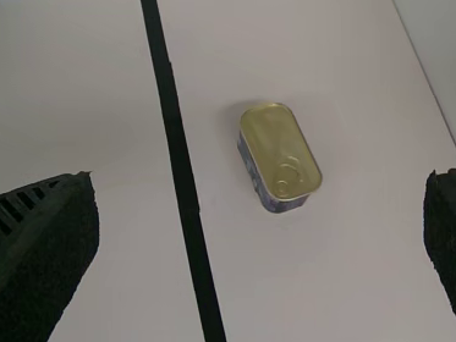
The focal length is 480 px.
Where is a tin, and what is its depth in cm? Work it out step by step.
Location: (281, 154)
Opposite edges: (253, 107), (299, 205)
Span in pixels = sqrt((299 - 253)^2 + (205 - 107)^2) = 108 px
Actual span: about 10.6 cm
Distance = focal length * actual span / span in pixels = 480 * 10.6 / 108 = 47.1 cm
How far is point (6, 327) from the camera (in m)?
0.076
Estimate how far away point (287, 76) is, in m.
0.556
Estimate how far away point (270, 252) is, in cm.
46.2
